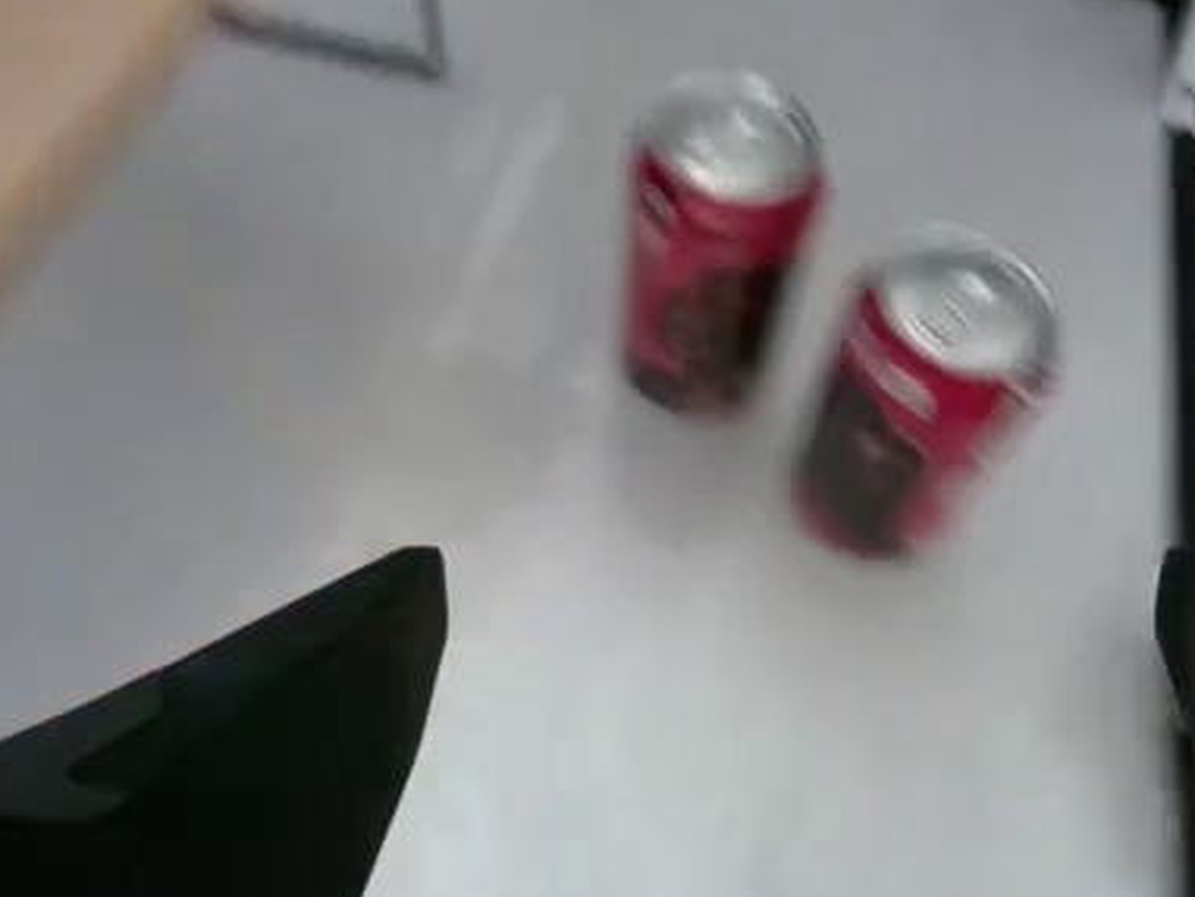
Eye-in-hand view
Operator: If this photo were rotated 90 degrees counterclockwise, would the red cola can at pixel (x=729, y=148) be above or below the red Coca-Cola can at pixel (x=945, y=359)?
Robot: below
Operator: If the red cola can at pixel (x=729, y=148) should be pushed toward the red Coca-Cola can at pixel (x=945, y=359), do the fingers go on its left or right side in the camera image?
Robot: left
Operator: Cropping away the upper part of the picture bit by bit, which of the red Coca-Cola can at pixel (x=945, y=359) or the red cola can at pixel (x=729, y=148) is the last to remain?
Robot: the red Coca-Cola can
